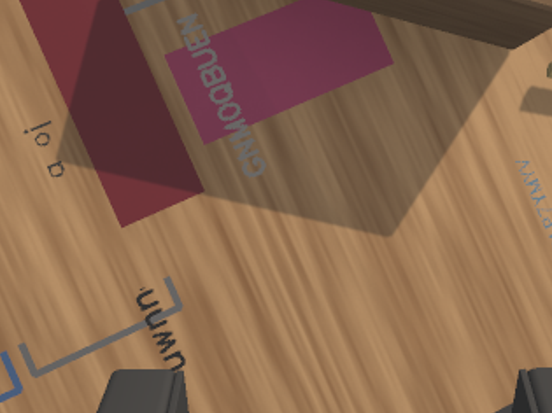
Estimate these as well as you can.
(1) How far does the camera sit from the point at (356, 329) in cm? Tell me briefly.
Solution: I'd estimate 28cm.
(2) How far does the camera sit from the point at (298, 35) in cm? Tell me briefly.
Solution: I'd estimate 28cm.
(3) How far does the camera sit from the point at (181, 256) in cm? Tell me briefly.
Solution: I'd estimate 28cm.
